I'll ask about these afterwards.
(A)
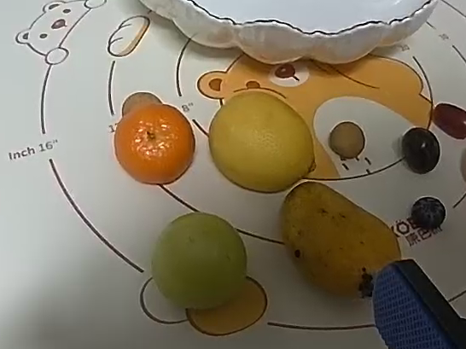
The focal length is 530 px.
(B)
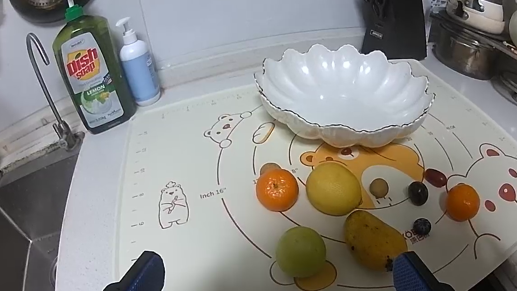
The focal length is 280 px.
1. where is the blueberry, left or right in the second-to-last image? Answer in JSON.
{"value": "right"}
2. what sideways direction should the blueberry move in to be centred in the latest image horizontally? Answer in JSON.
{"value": "left"}
